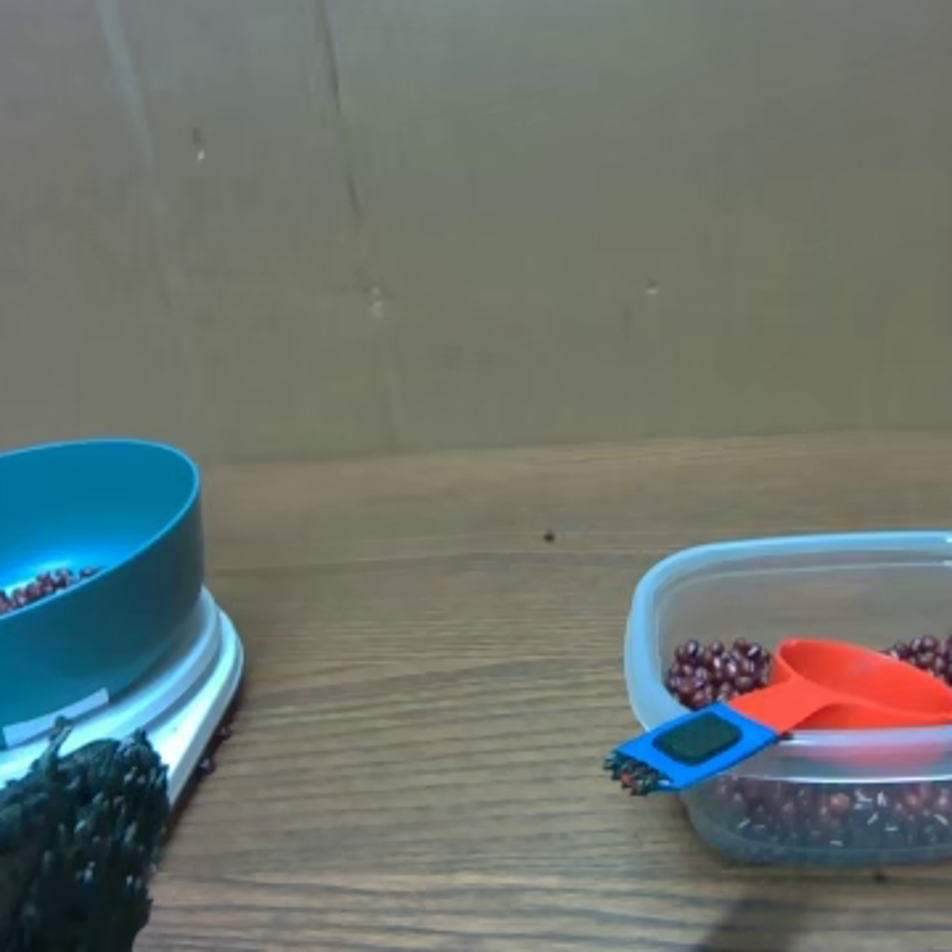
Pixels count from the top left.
[INFO] gripper tip distance to the blue bowl at pixel column 33, row 511: 42.4 centimeters.
